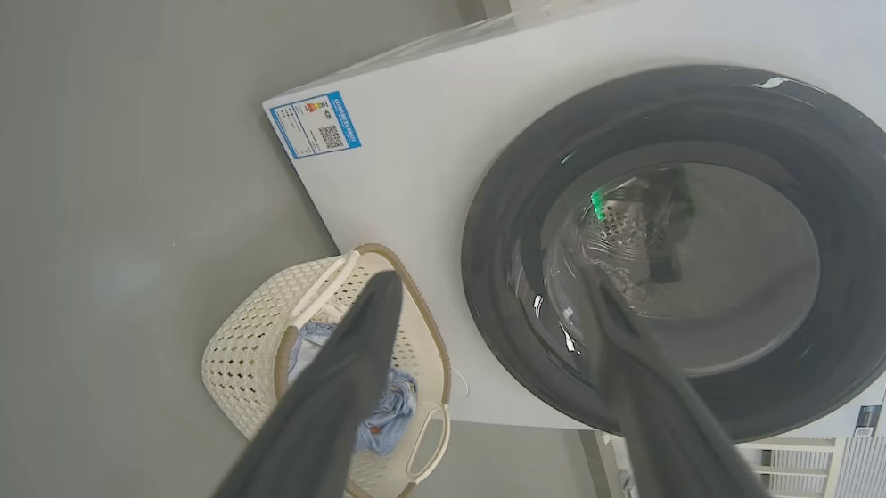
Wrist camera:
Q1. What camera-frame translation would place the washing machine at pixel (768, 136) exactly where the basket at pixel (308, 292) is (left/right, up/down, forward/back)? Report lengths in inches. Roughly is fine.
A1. left 16, down 6 and forward 1

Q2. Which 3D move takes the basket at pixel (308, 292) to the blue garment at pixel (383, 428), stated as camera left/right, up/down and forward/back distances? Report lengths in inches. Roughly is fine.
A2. right 2, down 7 and forward 5

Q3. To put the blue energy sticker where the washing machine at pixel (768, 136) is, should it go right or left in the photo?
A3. right

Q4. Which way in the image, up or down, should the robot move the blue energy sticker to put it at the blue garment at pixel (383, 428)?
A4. down

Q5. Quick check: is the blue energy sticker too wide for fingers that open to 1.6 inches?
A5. yes

